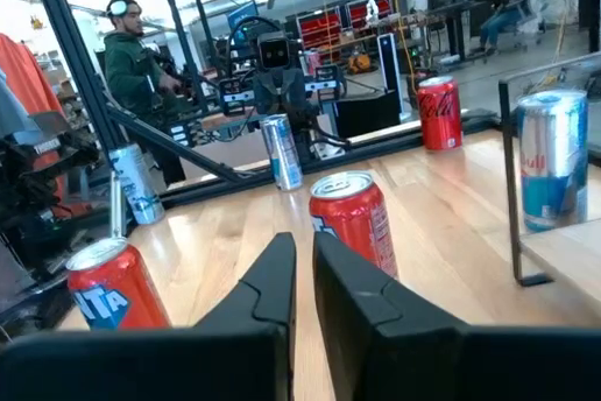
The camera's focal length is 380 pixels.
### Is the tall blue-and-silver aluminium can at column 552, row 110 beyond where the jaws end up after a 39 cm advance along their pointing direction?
no

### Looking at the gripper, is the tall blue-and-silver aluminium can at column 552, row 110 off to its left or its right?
right

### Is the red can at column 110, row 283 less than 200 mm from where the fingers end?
no

